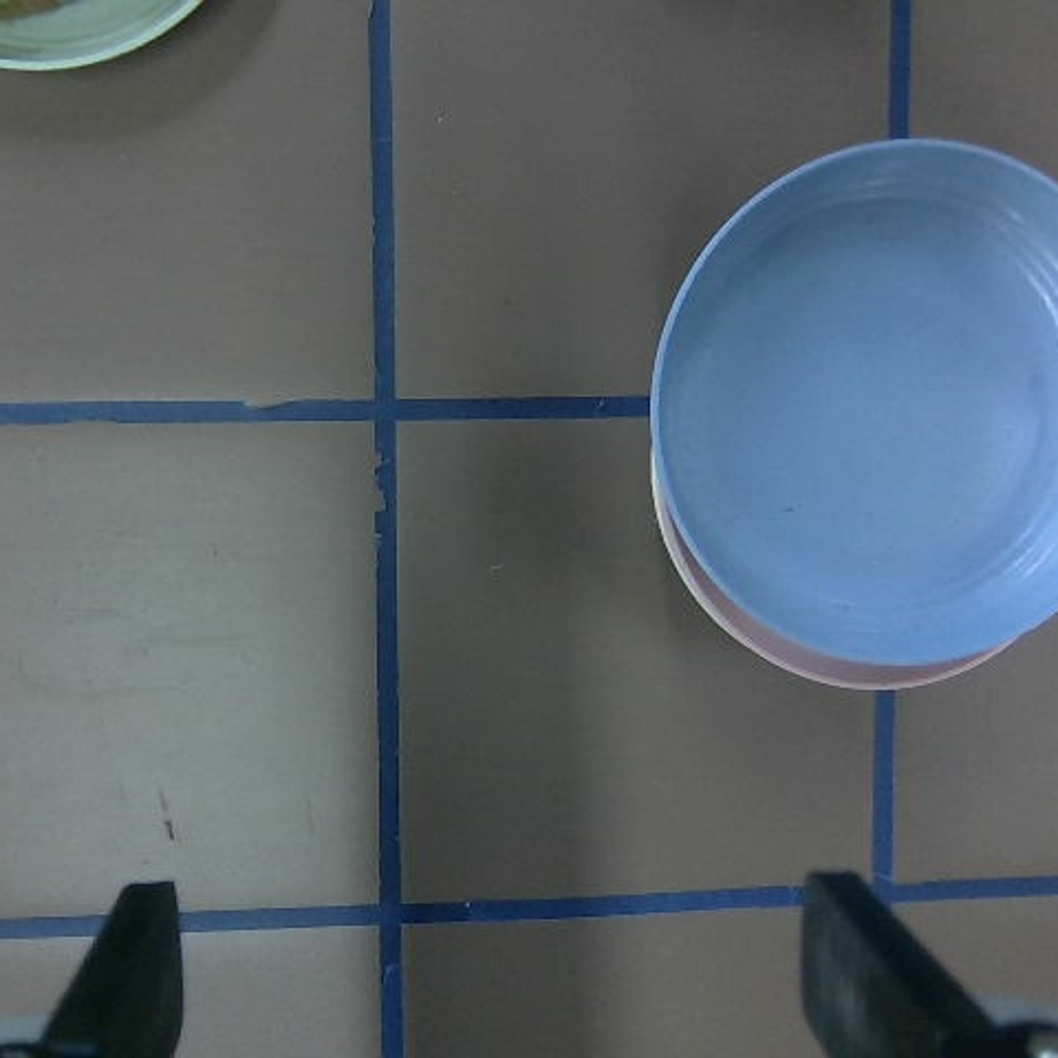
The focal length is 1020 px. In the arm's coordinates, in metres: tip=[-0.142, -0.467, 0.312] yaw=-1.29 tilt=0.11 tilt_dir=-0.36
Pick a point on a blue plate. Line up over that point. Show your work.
Blue plate: at (880, 364)
Going straight down, the gripper lands at: (391, 639)
Offset right in the picture ≈ 0.222 m
Offset up in the picture ≈ 0.123 m
Picture right, in the arm's axes = (cos(yaw), sin(yaw)) = (cos(-1.29), sin(-1.29)) = (0.277, -0.961)
Picture up, in the arm's axes = (-sin(yaw), cos(yaw)) = (0.961, 0.277)
Move = offset right × picture right + offset up × picture up = 0.222 × (0.277, -0.961) + 0.123 × (0.961, 0.277) = (0.180, -0.179) m
Target = tip + move = (-0.142, -0.467) + (0.180, -0.179) = (0.038, -0.646) m
Length of the move = √(0.180² + (-0.179)²) = 0.254 m
Lined up before the move (within 0.02 m)? 0.254 ≥ 0.02, so no
